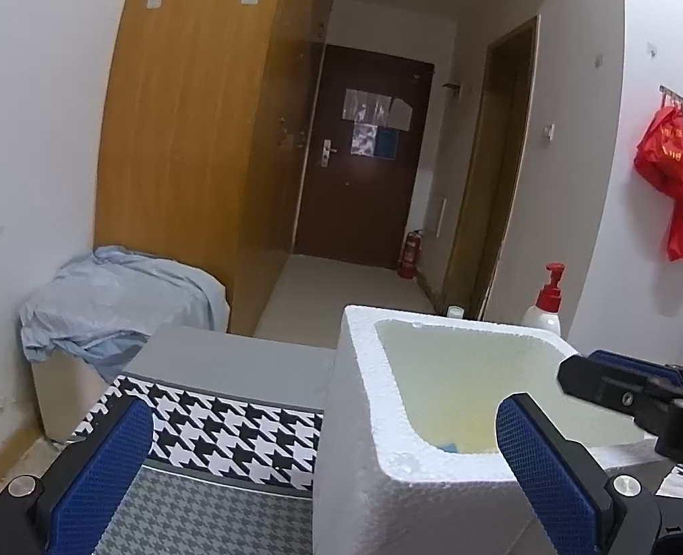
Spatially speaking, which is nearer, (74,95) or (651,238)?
(74,95)

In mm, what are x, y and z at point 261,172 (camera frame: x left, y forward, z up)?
(318, 1600, 417)

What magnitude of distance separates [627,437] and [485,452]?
5.55 inches

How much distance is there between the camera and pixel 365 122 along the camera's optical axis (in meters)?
3.67

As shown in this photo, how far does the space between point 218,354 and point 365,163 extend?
3493mm

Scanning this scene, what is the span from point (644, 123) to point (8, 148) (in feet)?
6.79

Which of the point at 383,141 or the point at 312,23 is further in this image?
the point at 383,141

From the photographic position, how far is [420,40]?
135.55 inches

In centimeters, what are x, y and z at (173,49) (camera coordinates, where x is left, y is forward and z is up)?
(57.3, 119.5, 79.1)

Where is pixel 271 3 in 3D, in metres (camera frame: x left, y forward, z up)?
(0.226, 1.163, 0.921)

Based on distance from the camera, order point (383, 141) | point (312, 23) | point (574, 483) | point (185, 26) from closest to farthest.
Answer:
point (574, 483)
point (185, 26)
point (312, 23)
point (383, 141)

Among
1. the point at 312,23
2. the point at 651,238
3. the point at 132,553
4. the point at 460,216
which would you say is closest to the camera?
the point at 132,553

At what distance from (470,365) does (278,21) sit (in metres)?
1.41

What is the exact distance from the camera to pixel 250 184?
4.704 feet

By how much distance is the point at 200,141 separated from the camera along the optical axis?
1297mm

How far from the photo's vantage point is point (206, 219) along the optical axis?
1376mm

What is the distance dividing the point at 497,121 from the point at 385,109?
133.9cm

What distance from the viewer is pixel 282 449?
0.36 meters

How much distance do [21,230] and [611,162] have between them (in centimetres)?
194.4

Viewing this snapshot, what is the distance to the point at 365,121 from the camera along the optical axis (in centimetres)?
366.4

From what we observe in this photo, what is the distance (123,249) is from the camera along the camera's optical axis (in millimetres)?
1382

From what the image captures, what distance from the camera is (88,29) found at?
3.224 ft

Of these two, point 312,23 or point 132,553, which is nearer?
point 132,553
